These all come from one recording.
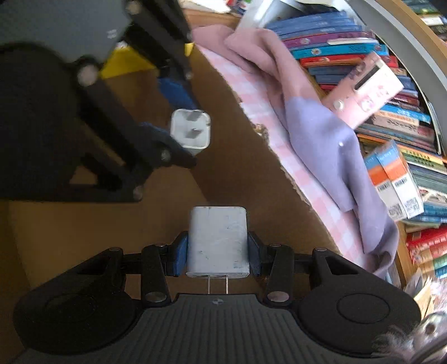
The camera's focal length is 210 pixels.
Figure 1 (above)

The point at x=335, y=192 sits 0.290 metres from the camera.
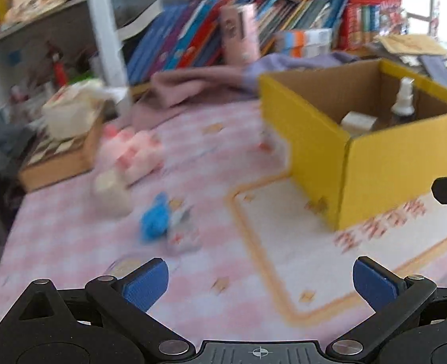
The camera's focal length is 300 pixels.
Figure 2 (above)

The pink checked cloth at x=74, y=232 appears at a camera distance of 0.377 metres.
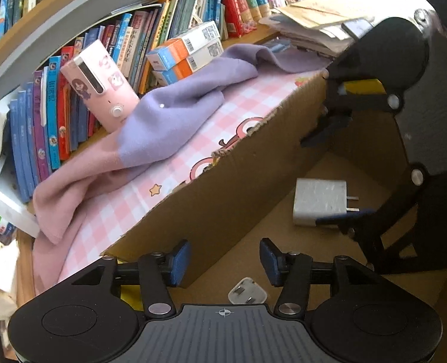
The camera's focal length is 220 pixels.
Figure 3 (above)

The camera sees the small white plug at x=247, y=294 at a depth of 0.162 metres.
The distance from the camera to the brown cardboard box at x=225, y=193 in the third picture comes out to 0.163 metres.
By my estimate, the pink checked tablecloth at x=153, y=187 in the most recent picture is 0.310 metres from the camera.
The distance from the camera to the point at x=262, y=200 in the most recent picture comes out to 0.203 metres.
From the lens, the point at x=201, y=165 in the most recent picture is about 0.305 metres away.
